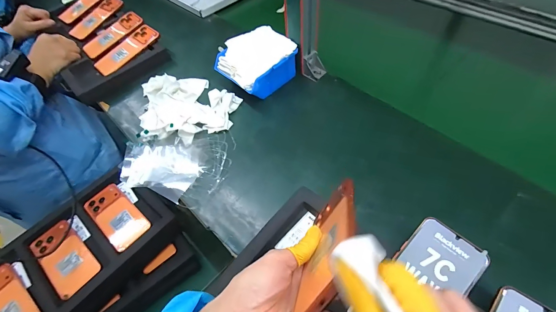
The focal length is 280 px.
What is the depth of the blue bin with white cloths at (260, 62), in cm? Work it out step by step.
Edge pixels: (227, 39), (288, 81)
True span across the line of sight ≈ 15.4 cm
Span in the image = √((288 - 227)² + (81 - 39)²) = 74 px
Distance from the camera = focal length × true span / span in the image = 280 × 15.4 / 74 = 58.3 cm
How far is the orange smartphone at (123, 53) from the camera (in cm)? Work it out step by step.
Edge pixels: (98, 71), (154, 29)
True span across the line of sight ≈ 16.9 cm
Span in the image = √((154 - 98)² + (71 - 29)²) = 70 px
Distance from the camera = focal length × true span / span in the image = 280 × 16.9 / 70 = 67.6 cm
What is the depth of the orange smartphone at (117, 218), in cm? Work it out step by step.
Edge pixels: (98, 192), (136, 240)
True span across the line of sight ≈ 13.0 cm
Span in the image = √((136 - 98)² + (240 - 192)²) = 61 px
Distance from the camera = focal length × true span / span in the image = 280 × 13.0 / 61 = 59.7 cm
